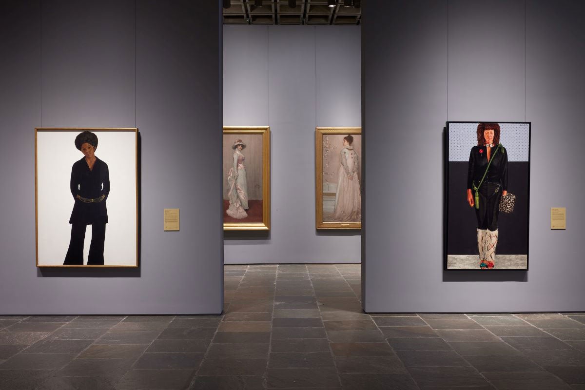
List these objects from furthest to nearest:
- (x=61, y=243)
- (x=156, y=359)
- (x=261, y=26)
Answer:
(x=261, y=26) → (x=61, y=243) → (x=156, y=359)

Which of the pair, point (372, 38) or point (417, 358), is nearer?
point (417, 358)

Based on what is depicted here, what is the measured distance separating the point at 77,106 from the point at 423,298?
5121 mm

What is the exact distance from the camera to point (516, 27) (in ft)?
19.8

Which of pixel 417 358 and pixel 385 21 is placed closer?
pixel 417 358

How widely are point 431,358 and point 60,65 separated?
18.3 ft

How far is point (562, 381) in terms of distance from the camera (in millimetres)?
3832

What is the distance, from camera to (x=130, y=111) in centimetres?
595

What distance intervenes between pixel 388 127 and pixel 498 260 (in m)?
2.23

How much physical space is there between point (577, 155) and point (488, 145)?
3.98ft

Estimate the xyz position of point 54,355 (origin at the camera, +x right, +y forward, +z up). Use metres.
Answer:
(-2.30, 4.48, -1.55)

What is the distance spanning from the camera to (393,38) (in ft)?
19.8

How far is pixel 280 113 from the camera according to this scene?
1036 centimetres

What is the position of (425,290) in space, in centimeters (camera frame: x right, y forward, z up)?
(175, 605, -126)

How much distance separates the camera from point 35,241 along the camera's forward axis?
5910mm

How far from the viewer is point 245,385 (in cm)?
377

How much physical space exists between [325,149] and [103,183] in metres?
5.50

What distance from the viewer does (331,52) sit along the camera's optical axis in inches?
412

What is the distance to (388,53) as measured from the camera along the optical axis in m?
6.04

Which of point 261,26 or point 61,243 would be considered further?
point 261,26

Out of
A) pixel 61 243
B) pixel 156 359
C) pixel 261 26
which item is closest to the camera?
pixel 156 359

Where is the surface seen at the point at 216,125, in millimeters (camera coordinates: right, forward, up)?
(-986, 5969, 904)

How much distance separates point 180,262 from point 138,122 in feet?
6.20
